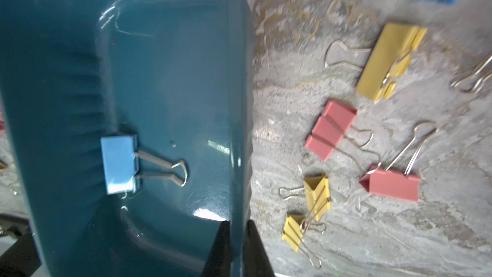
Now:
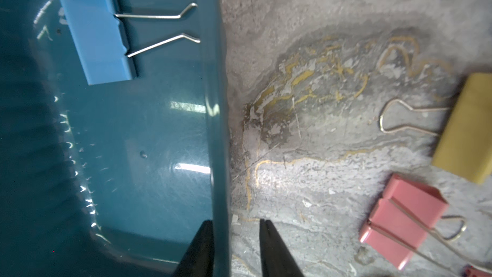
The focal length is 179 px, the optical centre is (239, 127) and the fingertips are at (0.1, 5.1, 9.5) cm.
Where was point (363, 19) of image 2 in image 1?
out of view
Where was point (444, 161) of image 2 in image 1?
[361, 88]
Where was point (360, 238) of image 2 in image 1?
[305, 145]
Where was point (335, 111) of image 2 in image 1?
[295, 49]
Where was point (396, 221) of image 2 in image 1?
[328, 132]
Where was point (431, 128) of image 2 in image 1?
[358, 65]
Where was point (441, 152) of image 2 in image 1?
[361, 82]
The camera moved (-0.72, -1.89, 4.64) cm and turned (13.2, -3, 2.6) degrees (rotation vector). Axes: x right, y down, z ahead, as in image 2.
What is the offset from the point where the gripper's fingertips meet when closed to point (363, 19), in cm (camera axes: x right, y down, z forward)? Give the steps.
Match in image 1: out of view, so can't triangulate
Estimated depth ~ 9.7 cm
Right of the camera ~ 6.8 cm
Down from the camera ~ -5.4 cm
Offset = (right, down, depth) - fingertips = (6.8, -5.4, 9.7) - (0.1, 5.1, 9.5) = (6.7, -10.5, 0.2) cm
Would the fingertips close on that exact spot? no
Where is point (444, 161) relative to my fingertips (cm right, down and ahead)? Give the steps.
Match in image 1: (361, 88)
Lens distortion: small
Corrected for the turn = (361, 88) rotated by (-13.2, 3, -2.6) degrees = (371, 123)
Disparity in x = 371 - 444 = -73 px
Pixels from centre = 371 - 239 = 132 px
Depth = (focal length * move right - pixels from centre * move ahead) / disparity = (179 * (-0.72) - 132 * 4.64) / (-73) = (-128.88 - 612.48) / (-73) = -741.36 / (-73) = 10.2 cm
Right of the camera ~ 11.8 cm
Down from the camera ~ 1.8 cm
Offset = (right, down, depth) - fingertips = (11.8, 1.8, 10.2) - (0.1, 5.1, 9.5) = (11.7, -3.3, 0.7) cm
Would the fingertips close on that exact spot? no
